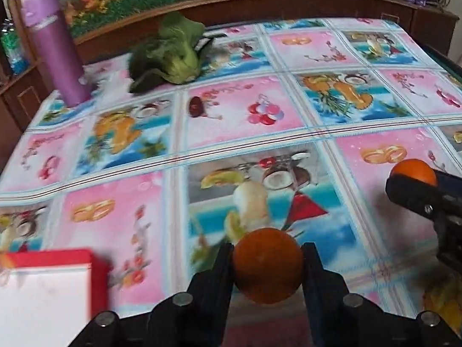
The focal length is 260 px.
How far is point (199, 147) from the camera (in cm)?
25.4
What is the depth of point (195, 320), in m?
0.072
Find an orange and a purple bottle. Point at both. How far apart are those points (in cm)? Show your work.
Orange: at (267, 257), depth: about 10.0 cm
Purple bottle: at (71, 81), depth: about 32.4 cm
Gap in the image plane: about 38.6 cm
Depth gap = 32.4 - 10.0 = 22.4 cm
Straight-line distance = sqrt(gap in the image plane^2 + depth gap^2) = sqrt(38.6^2 + 22.4^2) = 44.6 cm
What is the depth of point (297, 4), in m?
1.022
